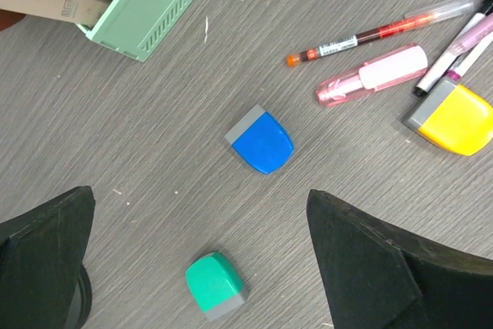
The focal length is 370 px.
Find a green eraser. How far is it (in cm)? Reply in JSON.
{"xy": [216, 285], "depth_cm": 32.9}
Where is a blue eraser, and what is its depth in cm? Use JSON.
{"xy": [259, 140], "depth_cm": 31.5}
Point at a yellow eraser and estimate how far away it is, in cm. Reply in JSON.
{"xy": [454, 118], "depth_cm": 26.8}
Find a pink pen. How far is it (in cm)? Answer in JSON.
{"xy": [397, 67], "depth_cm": 28.7}
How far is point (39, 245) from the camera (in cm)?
10.2
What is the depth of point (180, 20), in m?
0.360
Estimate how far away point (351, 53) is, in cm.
31.0
